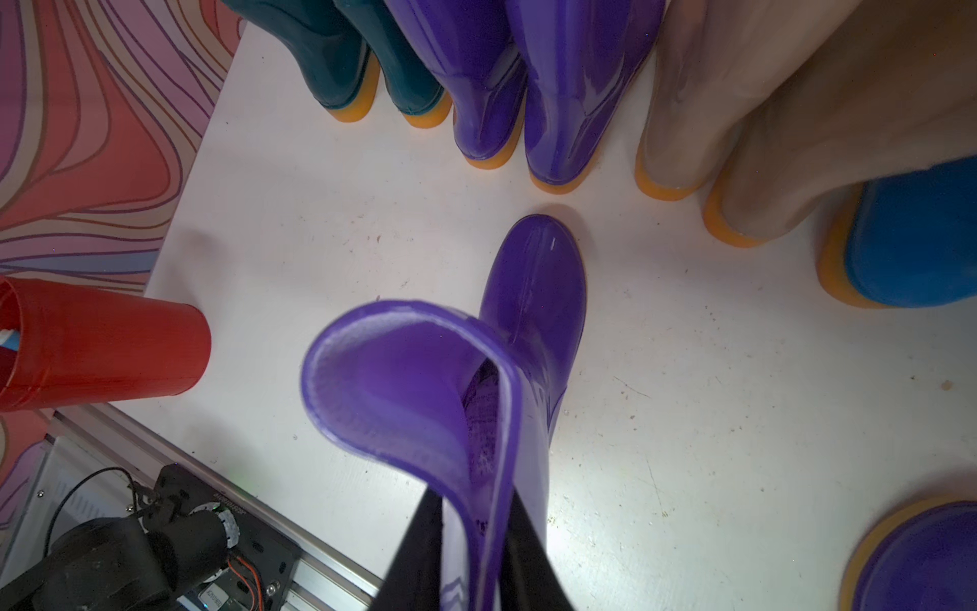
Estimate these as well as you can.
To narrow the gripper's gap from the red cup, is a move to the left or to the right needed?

left

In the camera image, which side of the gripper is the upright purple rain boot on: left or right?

right

